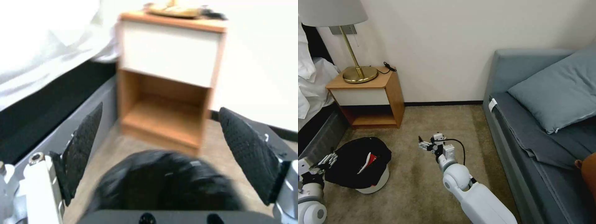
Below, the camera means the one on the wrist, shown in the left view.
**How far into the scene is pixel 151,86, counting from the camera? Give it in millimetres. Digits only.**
969

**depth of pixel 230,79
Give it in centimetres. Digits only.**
83.2

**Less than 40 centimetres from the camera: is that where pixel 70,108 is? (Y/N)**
N

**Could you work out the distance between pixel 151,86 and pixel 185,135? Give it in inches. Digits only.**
14.1

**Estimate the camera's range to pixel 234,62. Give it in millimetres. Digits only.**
792

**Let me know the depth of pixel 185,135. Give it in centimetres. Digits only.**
72.0

